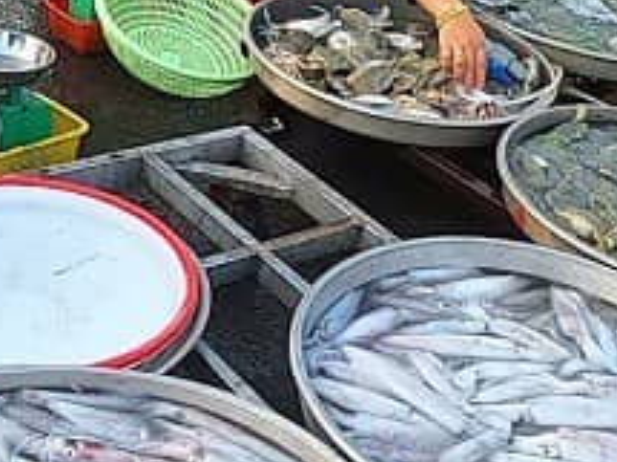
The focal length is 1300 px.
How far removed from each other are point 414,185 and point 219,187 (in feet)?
2.52

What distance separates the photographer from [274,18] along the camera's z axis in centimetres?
446

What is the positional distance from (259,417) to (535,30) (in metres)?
2.68

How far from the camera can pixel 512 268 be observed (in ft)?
10.5

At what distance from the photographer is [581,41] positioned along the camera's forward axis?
185 inches

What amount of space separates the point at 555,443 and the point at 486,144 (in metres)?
1.59

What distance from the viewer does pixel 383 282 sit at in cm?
309

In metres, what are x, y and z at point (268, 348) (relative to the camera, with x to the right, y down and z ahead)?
(-0.12, 0.32, 3.63)

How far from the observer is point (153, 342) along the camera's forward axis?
2.66m

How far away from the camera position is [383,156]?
463cm

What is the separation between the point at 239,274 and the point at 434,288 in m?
0.50

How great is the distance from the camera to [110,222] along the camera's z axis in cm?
306

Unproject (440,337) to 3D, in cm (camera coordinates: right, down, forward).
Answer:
(28, 23, 296)

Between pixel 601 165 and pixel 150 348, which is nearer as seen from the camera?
pixel 150 348

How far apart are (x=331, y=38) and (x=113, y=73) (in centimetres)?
98

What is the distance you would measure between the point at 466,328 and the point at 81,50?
2.43 meters

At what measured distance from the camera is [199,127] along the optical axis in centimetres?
459

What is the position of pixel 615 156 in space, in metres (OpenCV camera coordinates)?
(0.87, -0.22, 4.04)

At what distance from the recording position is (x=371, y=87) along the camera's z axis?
13.3ft
